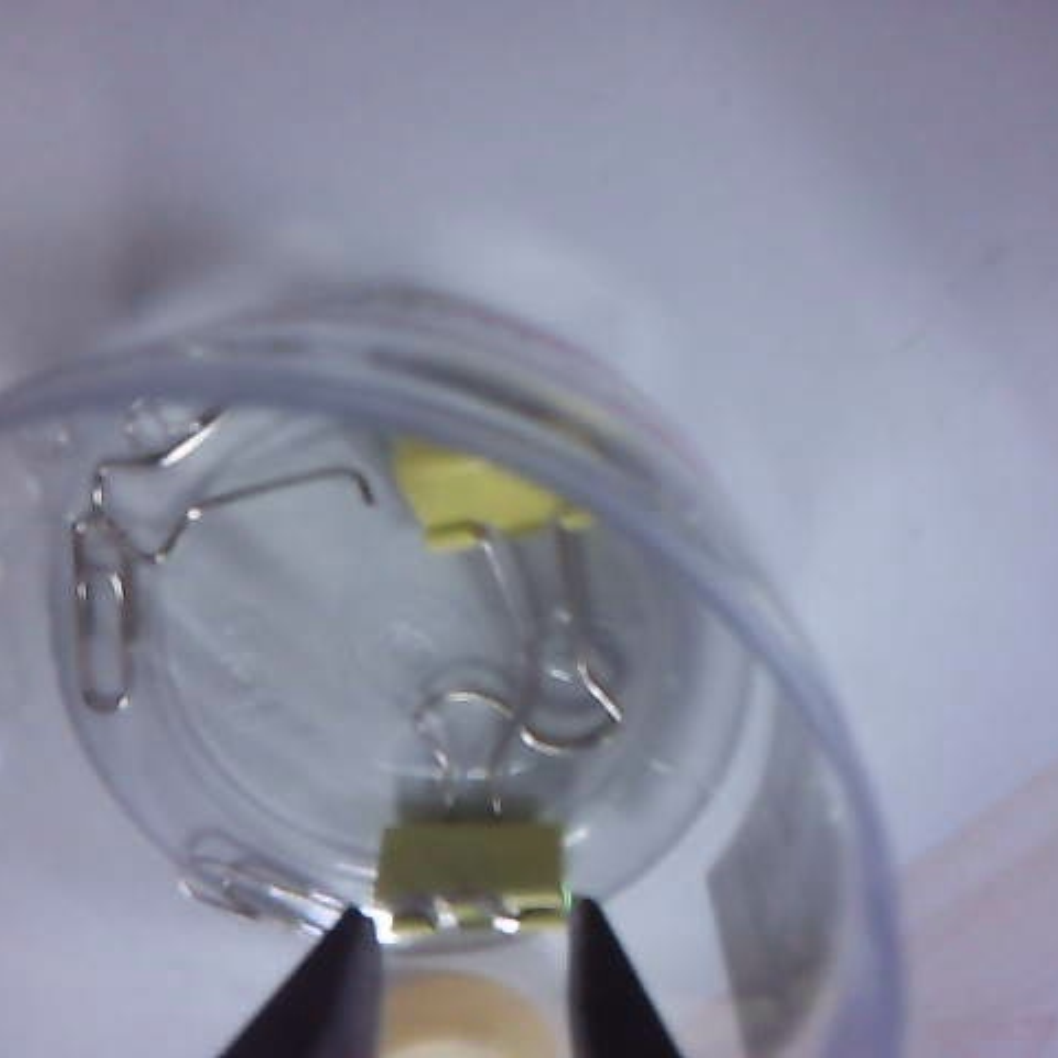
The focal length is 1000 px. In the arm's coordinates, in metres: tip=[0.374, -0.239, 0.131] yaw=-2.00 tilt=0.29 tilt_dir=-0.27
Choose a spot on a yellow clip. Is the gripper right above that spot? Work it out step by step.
Yellow clip: at (472, 876)
Spot straight below the gripper: (526, 723)
Offset right in the image ≈ -0.006 m
Offset up in the image ≈ -0.020 m
Image right, in the arm's axes = (cos(yaw), sin(yaw)) = (cos(-2.00), sin(-2.00)) = (-0.416, -0.909)
Image up, in the arm's axes = (-sin(yaw), cos(yaw)) = (0.909, -0.416)
Move = offset right · image right + offset up · image up = -0.006 · (-0.416, -0.909) + (-0.020) · (0.909, -0.416) = (-0.016, 0.014) m
New position = tip + move = (0.374, -0.239) + (-0.016, 0.014) = (0.358, -0.225) m
Distance to move = √((-0.016)² + 0.014²) = 0.021 m
Lined up (within 0.02 m)? 0.021 ≥ 0.02, so no
